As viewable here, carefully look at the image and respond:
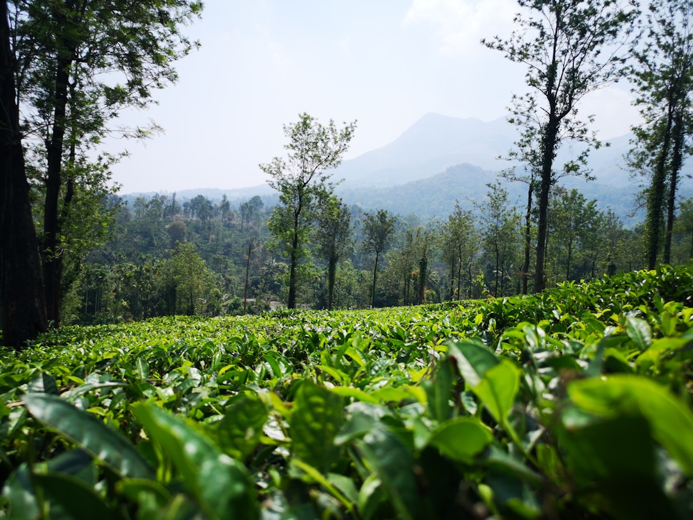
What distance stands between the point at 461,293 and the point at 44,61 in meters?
58.4

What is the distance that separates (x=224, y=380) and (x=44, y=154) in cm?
1499

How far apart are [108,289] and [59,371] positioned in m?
64.1

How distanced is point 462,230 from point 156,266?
161ft

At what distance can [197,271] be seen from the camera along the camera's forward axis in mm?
44750

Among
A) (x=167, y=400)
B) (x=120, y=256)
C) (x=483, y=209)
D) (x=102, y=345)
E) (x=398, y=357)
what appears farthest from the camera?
(x=120, y=256)

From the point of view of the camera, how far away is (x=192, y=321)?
500 inches

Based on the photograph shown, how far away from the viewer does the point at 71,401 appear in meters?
0.97

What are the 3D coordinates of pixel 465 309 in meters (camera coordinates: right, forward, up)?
(1.42, 4.20, -0.59)

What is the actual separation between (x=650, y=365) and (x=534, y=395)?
34cm

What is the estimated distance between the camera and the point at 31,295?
6.78 meters

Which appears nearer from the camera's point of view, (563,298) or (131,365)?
(131,365)

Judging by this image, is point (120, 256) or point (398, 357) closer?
point (398, 357)

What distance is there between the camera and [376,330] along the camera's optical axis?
264cm

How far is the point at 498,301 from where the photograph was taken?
2807mm

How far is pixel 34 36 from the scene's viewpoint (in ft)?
22.4

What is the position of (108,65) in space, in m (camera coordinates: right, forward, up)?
(-5.83, 8.61, 4.77)

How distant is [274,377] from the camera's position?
4.53 feet

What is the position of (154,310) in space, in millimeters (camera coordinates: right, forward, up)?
(-27920, 51281, -7342)

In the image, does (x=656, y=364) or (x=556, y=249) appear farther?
(x=556, y=249)

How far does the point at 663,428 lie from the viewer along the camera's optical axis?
0.31 metres

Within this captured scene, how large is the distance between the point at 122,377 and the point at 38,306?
751 centimetres

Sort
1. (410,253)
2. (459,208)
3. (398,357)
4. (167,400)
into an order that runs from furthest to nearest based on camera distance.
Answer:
(410,253)
(459,208)
(398,357)
(167,400)
